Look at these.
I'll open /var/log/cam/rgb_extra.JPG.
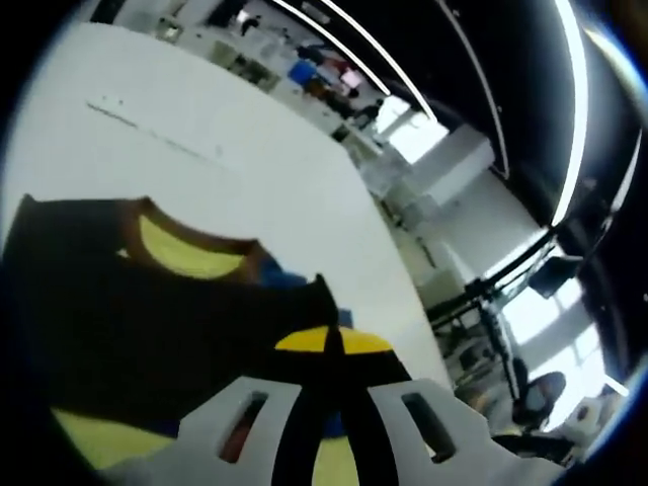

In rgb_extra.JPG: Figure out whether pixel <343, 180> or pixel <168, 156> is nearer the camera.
pixel <168, 156>
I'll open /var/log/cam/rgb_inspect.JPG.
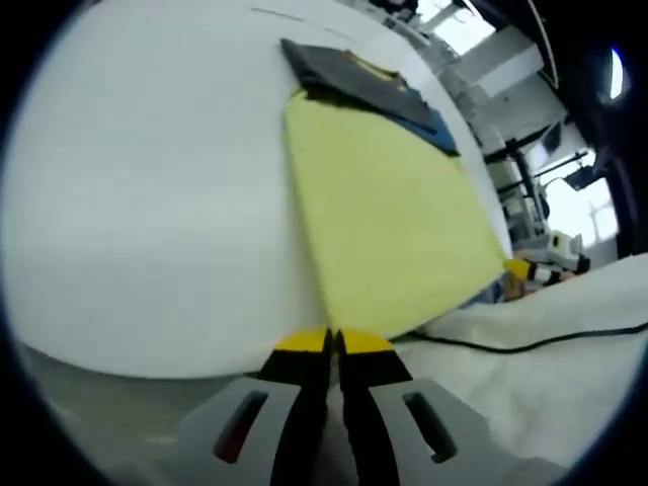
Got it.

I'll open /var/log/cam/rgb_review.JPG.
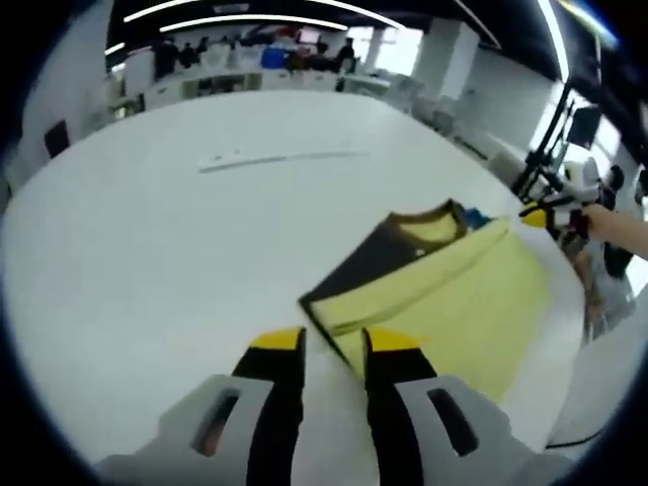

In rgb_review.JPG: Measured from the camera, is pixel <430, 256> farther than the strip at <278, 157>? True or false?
False
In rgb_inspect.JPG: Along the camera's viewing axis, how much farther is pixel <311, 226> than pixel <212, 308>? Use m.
0.044
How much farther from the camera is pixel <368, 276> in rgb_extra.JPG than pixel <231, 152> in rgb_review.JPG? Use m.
0.062
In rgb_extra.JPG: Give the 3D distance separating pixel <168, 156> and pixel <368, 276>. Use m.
0.349
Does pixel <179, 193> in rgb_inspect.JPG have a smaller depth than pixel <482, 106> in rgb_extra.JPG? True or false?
True
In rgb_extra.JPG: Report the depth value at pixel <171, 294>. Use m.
0.121
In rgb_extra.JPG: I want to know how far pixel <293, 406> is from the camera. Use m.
0.049
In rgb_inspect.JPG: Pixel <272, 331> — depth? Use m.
0.127
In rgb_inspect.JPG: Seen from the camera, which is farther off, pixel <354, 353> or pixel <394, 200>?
pixel <394, 200>
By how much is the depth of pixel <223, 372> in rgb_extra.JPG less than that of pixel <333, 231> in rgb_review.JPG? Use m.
0.110
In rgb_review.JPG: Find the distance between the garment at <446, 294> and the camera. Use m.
0.183
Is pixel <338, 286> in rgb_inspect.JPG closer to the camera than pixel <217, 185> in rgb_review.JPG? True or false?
True
